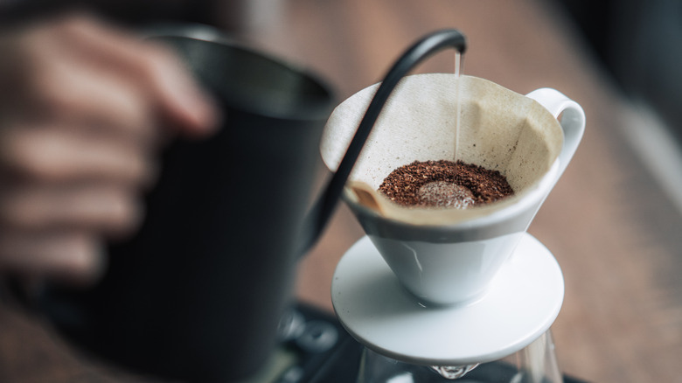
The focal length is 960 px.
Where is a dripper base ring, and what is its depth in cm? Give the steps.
Pixel: (448, 324)
Edges: (337, 312), (560, 305)
Apparent size = √((560 − 337)² + (312 − 305)²) = 223 px
True size ≈ 11.2 cm
Depth = focal length × true size ÷ apparent size = 960 × 11.2 ÷ 223 = 48.2 cm
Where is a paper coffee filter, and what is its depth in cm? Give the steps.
Pixel: (435, 135)
Edges: (322, 140), (561, 135)
Apparent size = √((561 − 322)² + (140 − 135)²) = 239 px
True size ≈ 11.8 cm
Depth = focal length × true size ÷ apparent size = 960 × 11.8 ÷ 239 = 47.4 cm
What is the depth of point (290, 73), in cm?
45.8
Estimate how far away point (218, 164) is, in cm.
39.1
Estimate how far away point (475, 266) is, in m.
0.46
